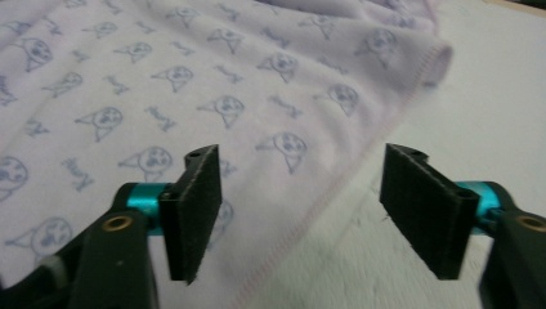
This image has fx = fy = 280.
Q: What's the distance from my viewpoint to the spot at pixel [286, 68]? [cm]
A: approx. 22.0 centimetres
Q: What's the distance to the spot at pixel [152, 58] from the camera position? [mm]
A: approx. 227 millimetres
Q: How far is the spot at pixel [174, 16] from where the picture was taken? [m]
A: approx. 0.271 metres
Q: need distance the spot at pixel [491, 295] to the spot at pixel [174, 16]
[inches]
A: approx. 11.9 inches
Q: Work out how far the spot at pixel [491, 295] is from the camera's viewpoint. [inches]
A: approx. 2.5 inches
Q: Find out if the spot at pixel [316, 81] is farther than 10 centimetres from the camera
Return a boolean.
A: true
